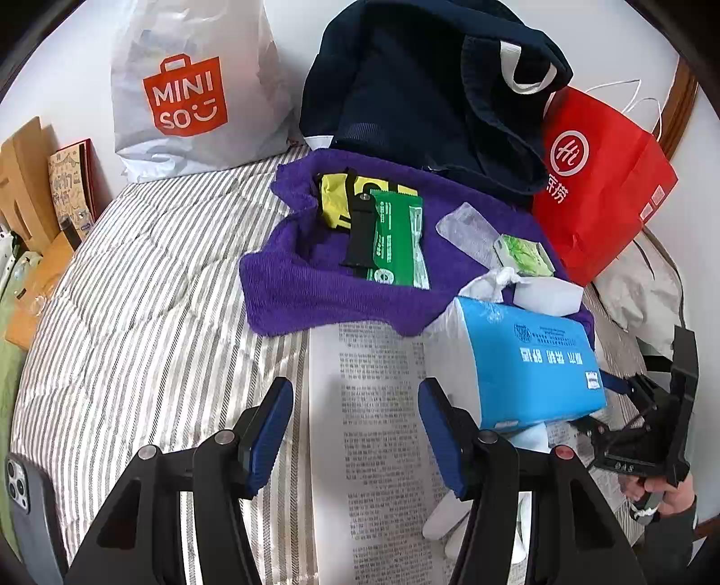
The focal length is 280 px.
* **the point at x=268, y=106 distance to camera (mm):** 248
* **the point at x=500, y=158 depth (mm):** 321
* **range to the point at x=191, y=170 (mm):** 267
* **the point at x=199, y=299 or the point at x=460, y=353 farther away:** point at x=199, y=299
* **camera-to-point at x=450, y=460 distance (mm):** 73
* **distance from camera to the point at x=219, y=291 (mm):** 198
